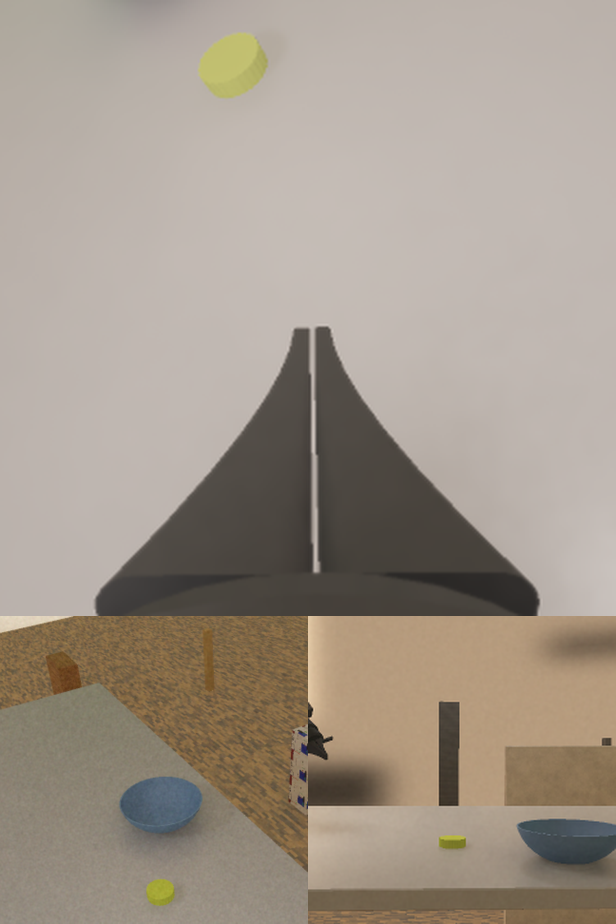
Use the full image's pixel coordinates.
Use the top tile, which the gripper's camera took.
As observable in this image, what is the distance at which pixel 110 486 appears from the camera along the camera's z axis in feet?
1.048

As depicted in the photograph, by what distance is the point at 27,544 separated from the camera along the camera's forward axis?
326mm

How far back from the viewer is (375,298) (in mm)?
298

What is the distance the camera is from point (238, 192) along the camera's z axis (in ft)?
1.192

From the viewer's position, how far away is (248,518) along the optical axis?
0.058m
